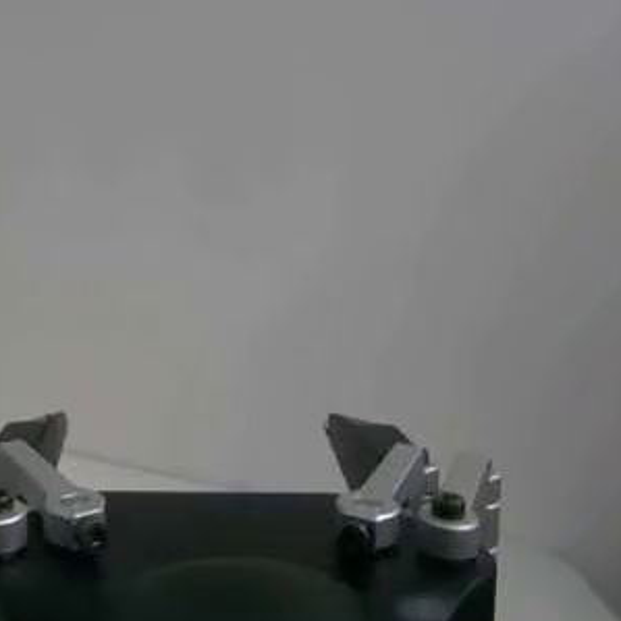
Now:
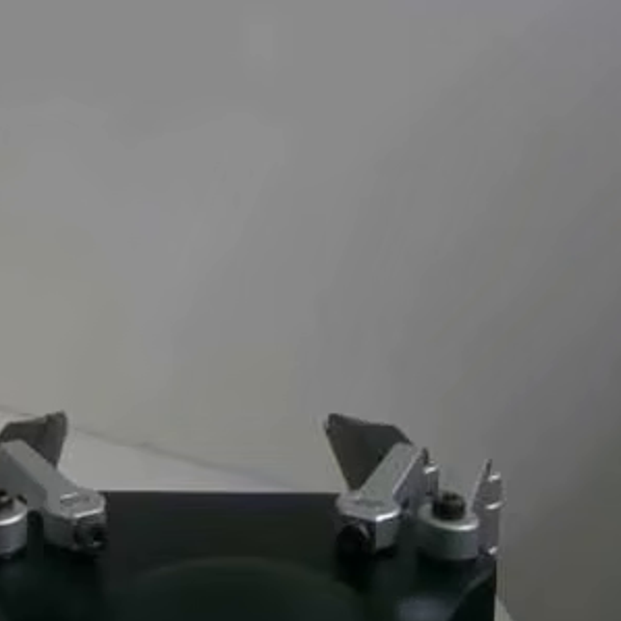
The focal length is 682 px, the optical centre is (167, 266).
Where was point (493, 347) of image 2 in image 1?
[591, 366]
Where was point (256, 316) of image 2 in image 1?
[344, 351]
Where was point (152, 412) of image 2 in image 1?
[248, 453]
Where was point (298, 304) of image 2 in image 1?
[385, 336]
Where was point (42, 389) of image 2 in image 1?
[137, 437]
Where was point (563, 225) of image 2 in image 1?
out of view
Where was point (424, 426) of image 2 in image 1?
[527, 450]
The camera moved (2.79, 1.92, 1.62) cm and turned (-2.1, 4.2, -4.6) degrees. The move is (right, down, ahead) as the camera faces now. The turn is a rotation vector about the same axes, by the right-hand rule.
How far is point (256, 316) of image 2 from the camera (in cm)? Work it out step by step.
Match in image 1: (344, 351)
Lens distortion: small
Without the rotation = (344, 351) rotated by (2.1, -4.2, 4.6) degrees = (285, 336)
Parallax in x = 285 - 256 = 29 px
Pixels from centre = 285 - 167 = 118 px
Depth = (focal length * move right - pixels from centre * move ahead) / parallax = (682 * 2.79 - 118 * 1.62) / 29 = (1902.78 - 191.16) / 29 = 1711.62 / 29 = 59.0 cm
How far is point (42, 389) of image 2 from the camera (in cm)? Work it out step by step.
Match in image 1: (137, 437)
Lens distortion: small
Without the rotation = (137, 437) rotated by (2.1, -4.2, 4.6) degrees = (75, 407)
Parallax in x = 75 - 42 = 33 px
Pixels from centre = 75 - 167 = -92 px
Depth = (focal length * move right - pixels from centre * move ahead) / parallax = (682 * 2.79 - (-92) * 1.62) / 33 = (1902.78 - (-149.04)) / 33 = 2051.82 / 33 = 62.2 cm
